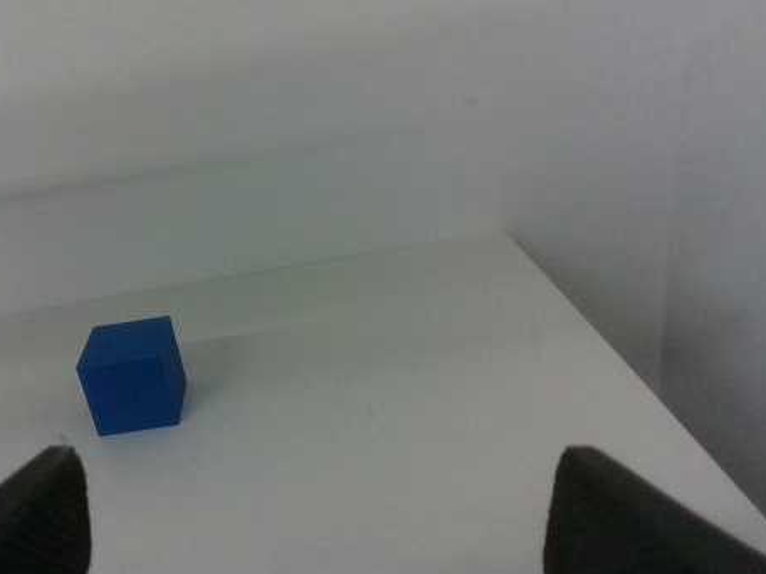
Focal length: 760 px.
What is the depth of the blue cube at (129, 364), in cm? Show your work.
True size ≈ 6.7 cm
Edges: (123, 322), (139, 429)
Size in pixels = √((139 − 123)² + (429 − 322)²) = 108 px
Distance = focal length × true size / size in pixels = 760 × 6.7 / 108 = 47.1 cm
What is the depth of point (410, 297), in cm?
58.0
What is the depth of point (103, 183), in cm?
62.8
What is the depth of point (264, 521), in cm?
38.3
